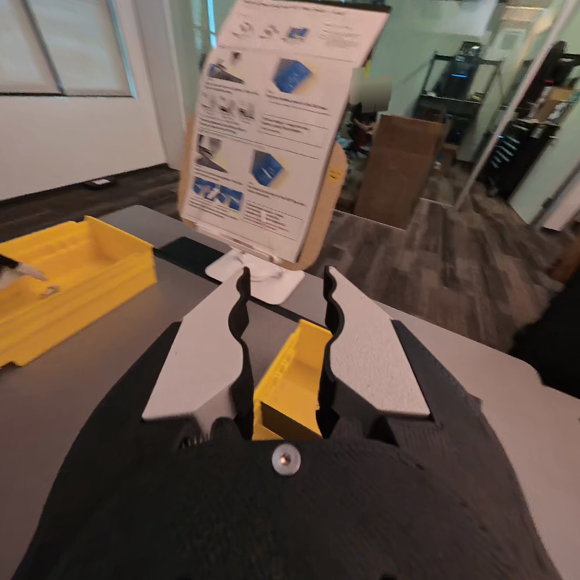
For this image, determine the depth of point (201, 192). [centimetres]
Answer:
Roughly 51.1 centimetres.
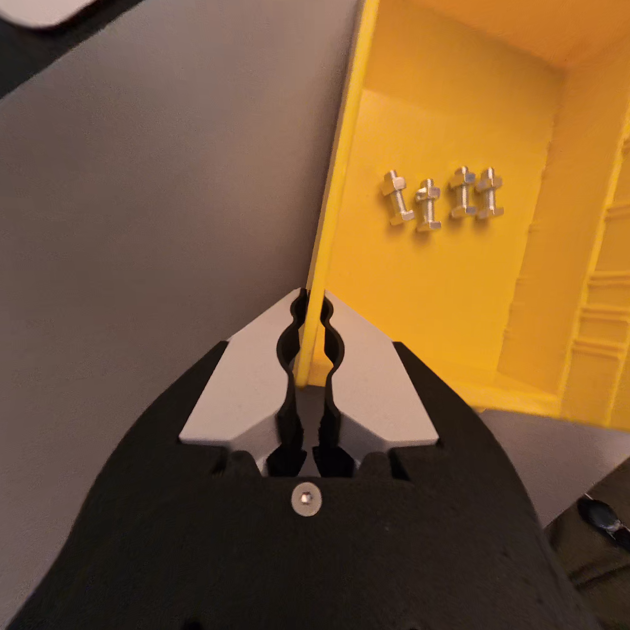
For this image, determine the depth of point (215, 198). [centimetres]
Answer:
Roughly 19.8 centimetres.
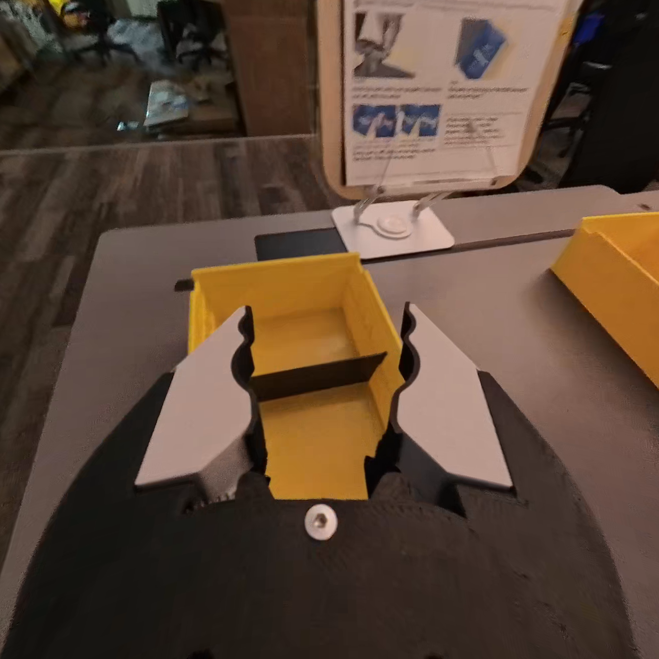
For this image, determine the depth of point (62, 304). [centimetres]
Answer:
Roughly 128.0 centimetres.
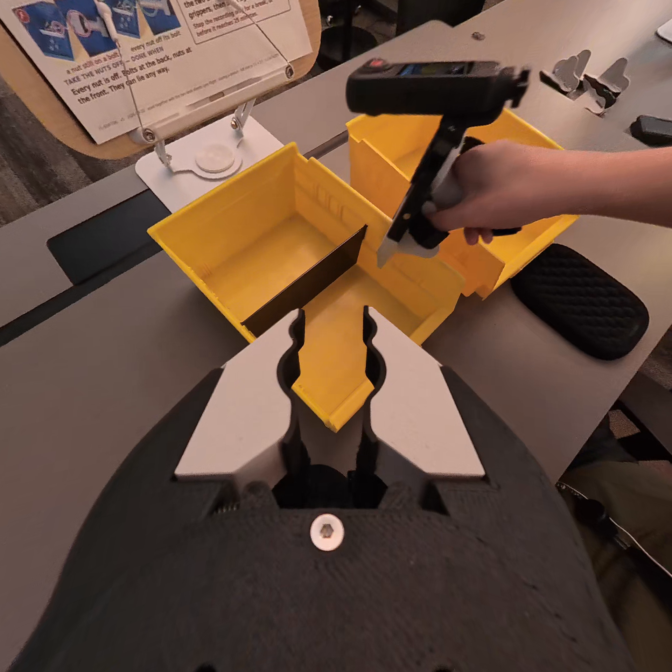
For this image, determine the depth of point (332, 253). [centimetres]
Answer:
Roughly 34.4 centimetres.
